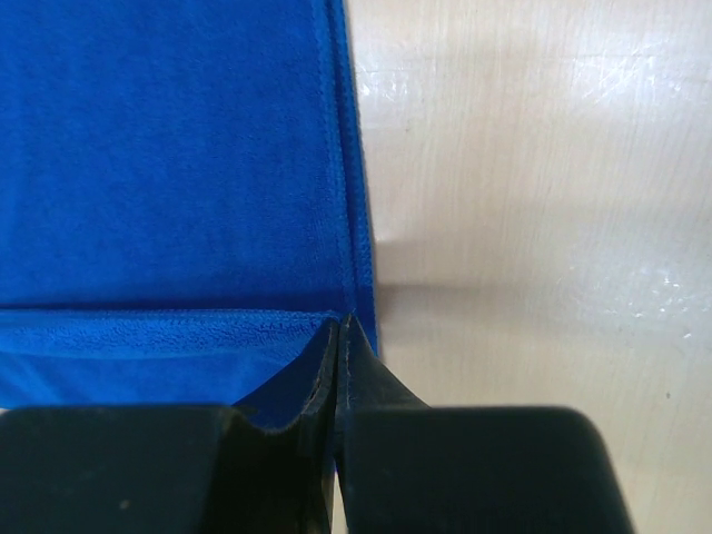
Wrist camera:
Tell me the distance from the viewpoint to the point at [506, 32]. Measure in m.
about 0.135 metres
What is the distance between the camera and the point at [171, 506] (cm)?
about 2.9 centimetres
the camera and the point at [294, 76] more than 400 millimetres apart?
no
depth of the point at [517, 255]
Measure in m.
about 0.158 metres
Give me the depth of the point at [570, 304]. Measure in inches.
about 6.3 inches
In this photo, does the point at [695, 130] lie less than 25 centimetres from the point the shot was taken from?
yes
